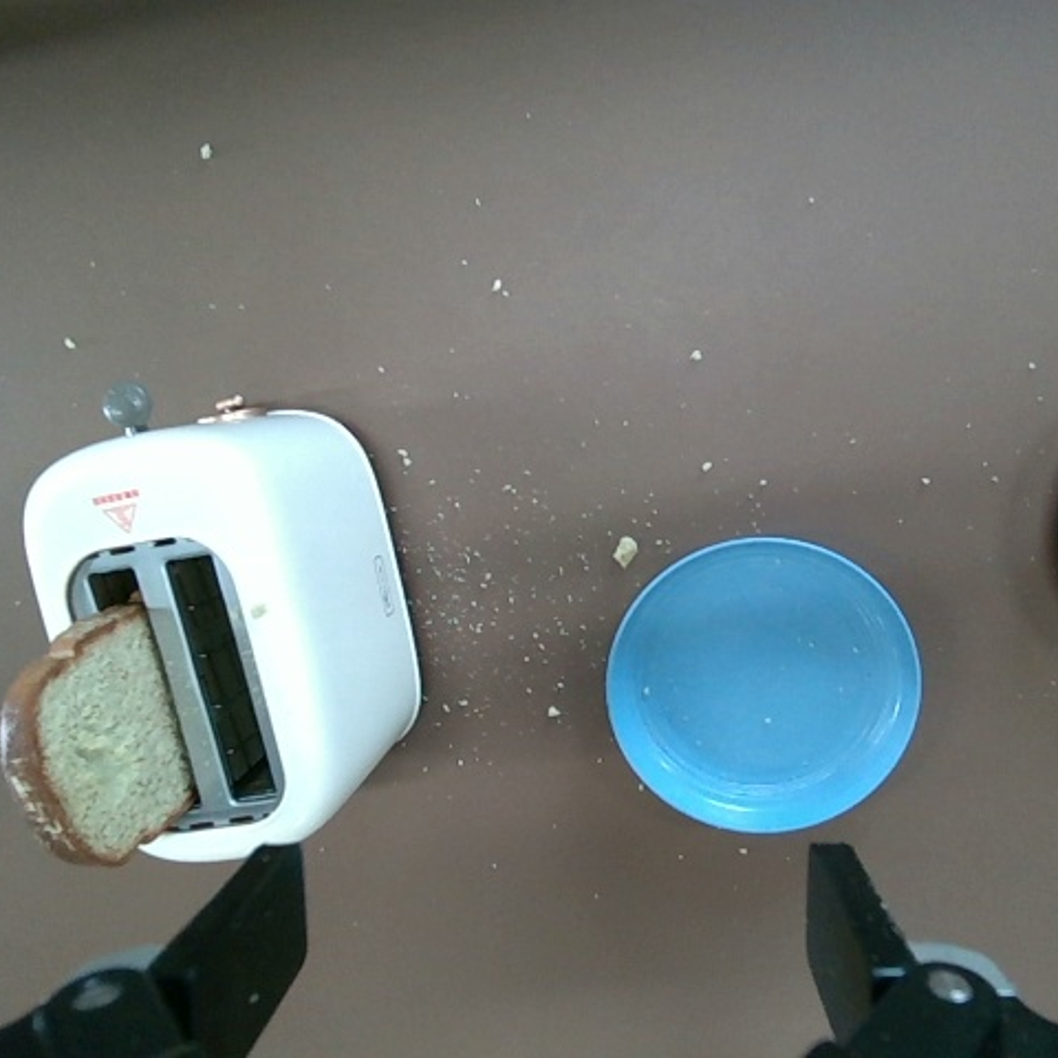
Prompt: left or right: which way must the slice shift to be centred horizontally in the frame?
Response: right

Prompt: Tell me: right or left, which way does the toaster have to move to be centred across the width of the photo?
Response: right

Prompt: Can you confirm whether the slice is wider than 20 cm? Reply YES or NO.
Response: NO

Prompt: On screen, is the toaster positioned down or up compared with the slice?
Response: up

